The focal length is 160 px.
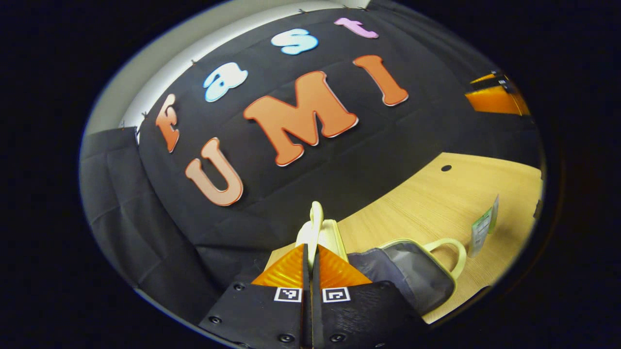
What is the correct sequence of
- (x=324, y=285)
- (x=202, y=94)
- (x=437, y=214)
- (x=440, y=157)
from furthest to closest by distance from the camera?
(x=440, y=157), (x=202, y=94), (x=437, y=214), (x=324, y=285)

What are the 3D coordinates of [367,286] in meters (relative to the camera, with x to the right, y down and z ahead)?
(0.031, 0.067, 0.060)

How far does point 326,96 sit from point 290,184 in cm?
44.3

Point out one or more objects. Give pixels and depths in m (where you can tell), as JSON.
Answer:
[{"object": "handle", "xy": [316, 223]}, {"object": "green-ended tube", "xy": [481, 232]}, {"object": "suitcase", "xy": [412, 271], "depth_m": 0.247}, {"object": "table", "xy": [436, 203], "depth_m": 0.404}]

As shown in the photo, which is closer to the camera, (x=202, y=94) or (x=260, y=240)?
(x=202, y=94)

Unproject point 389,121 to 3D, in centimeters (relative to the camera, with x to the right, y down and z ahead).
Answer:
(35.2, -28.5, 58.0)

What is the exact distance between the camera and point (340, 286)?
7.0 cm

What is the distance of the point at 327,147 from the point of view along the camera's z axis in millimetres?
606

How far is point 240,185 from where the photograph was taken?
2.100 ft

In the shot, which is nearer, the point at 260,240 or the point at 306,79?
the point at 306,79

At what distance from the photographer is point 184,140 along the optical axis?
562mm

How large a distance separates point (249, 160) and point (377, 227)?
596mm

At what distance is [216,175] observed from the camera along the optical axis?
62.6 centimetres

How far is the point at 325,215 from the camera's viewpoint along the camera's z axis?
700 millimetres

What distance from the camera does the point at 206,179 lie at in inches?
24.73

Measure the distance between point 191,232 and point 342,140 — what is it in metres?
0.995

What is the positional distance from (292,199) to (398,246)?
0.477 metres

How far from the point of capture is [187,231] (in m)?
0.659
